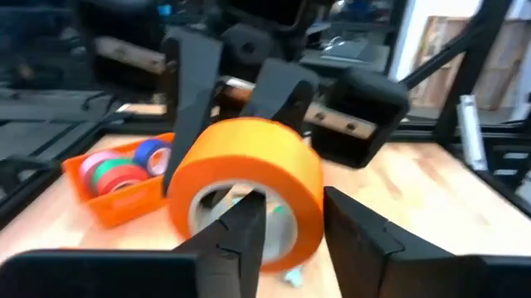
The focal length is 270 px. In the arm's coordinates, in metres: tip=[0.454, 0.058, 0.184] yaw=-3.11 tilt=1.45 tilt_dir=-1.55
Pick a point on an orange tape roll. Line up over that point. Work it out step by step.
Orange tape roll: at (247, 151)
Going straight down, the gripper lands at: (292, 198)
Error right in the image ≈ -0.018 m
Error up in the image ≈ -0.016 m, ignoring height (the point only appears above the landing spot because of the viewpoint)
Image right, in the arm's axes = (cos(yaw), sin(yaw)) = (cos(-3.11), sin(-3.11)) = (-1.000, -0.032)
Image up, in the arm's axes = (-sin(yaw), cos(yaw)) = (0.032, -1.000)
Move = error right × image right + error up × image up = -0.018 × (-1.000, -0.032) + (-0.016) × (0.032, -1.000) = (0.017, 0.017) m
Goal = tip + move = (0.454, 0.058) + (0.017, 0.017) = (0.471, 0.075) m
Length of the move = √(0.017² + 0.017²) = 0.024 m
Already lined up (within 0.02 m)? 0.024 ≥ 0.02, so no
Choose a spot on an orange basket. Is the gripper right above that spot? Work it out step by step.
Orange basket: at (117, 207)
Going straight down, the gripper lands at: (292, 198)
Error right in the image ≈ -0.185 m
Error up in the image ≈ 0.168 m, ignoring height (the point only appears below the landing spot because of the viewpoint)
Image right, in the arm's axes = (cos(yaw), sin(yaw)) = (cos(-3.11), sin(-3.11)) = (-1.000, -0.032)
Image up, in the arm's axes = (-sin(yaw), cos(yaw)) = (0.032, -1.000)
Move = error right × image right + error up × image up = -0.185 × (-1.000, -0.032) + 0.168 × (0.032, -1.000) = (0.190, -0.162) m
Goal = tip + move = (0.454, 0.058) + (0.190, -0.162) = (0.644, -0.104) m
Length of the move = √(0.190² + (-0.162)²) = 0.250 m
Lined up (within 0.02 m)? 0.250 ≥ 0.02, so no
